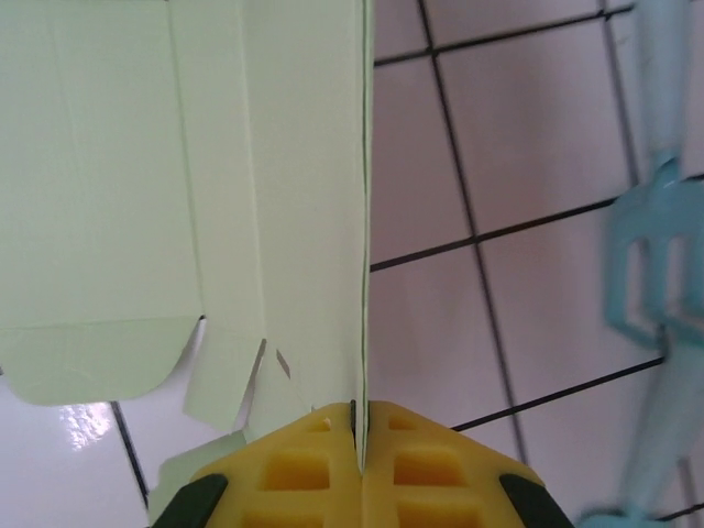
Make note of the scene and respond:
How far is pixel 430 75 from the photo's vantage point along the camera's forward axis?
222mm

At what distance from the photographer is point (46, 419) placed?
0.686 feet

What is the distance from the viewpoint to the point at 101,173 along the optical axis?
0.653 ft

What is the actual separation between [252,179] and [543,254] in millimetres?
161

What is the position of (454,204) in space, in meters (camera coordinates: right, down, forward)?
(0.055, -0.034, 0.230)

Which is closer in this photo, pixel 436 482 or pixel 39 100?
pixel 436 482

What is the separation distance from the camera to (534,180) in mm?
235

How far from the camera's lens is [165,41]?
0.196 m

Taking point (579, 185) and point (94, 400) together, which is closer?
point (94, 400)

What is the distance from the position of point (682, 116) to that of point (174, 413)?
0.301 meters

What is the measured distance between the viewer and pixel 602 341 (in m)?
0.249

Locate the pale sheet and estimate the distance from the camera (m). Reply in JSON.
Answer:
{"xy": [220, 165], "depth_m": 0.204}

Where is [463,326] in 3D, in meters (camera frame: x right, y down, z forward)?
(0.061, 0.031, 0.237)

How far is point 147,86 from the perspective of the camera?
0.196 metres

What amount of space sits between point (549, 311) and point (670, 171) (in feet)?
0.322

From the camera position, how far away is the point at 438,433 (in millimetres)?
75

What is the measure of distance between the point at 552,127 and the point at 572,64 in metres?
0.035

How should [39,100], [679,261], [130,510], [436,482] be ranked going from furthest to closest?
[679,261]
[130,510]
[39,100]
[436,482]
